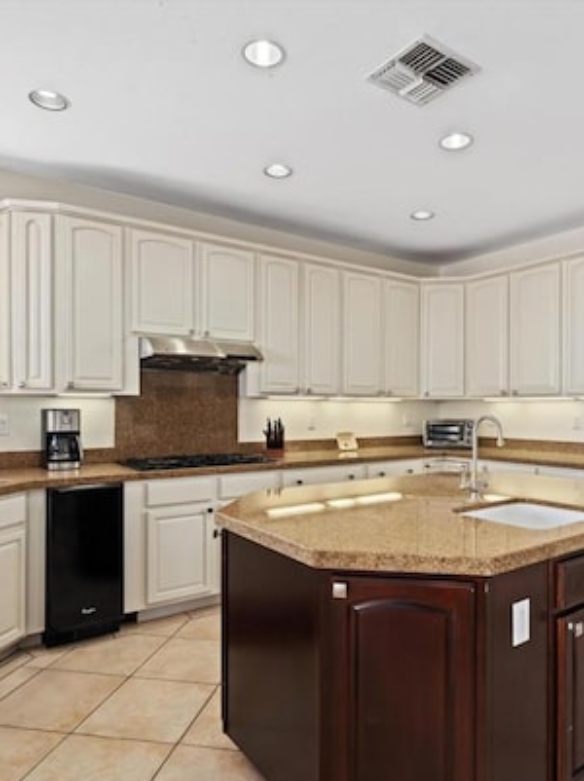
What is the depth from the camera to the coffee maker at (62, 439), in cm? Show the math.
Edge pixels: (61, 408), (63, 470)
Actual size across the line of sight ≈ 38.5 cm
Size in the image = √((63 - 61)² + (470 - 408)²) = 62 px
Focal length ≈ 580 px
Distance from the camera = focal length · actual size / size in the image = 580 · 38.5 / 62 = 360.2 cm
